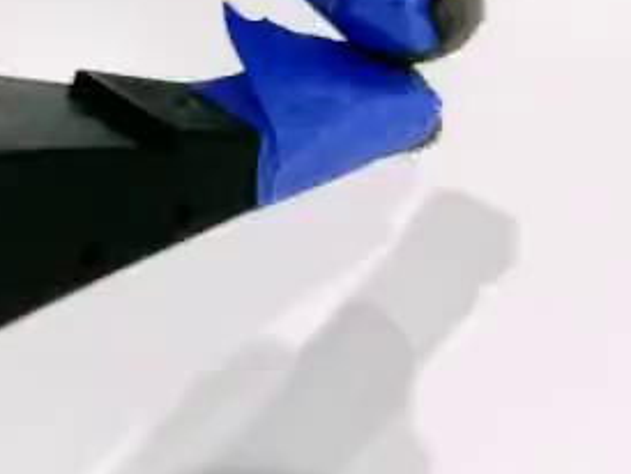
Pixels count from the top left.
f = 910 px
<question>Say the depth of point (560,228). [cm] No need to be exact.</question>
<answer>Roughly 14cm from the viewpoint.</answer>
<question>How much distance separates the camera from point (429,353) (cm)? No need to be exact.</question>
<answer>It's roughly 14cm from the lens.</answer>
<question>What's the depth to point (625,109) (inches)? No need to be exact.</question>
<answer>Roughly 5in from the viewpoint.</answer>
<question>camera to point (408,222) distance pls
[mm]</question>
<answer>Depth: 149mm.</answer>
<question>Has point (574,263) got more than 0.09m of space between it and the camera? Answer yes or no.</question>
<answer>Yes</answer>
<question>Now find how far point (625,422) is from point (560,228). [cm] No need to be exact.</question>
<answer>It comes to 3cm.</answer>
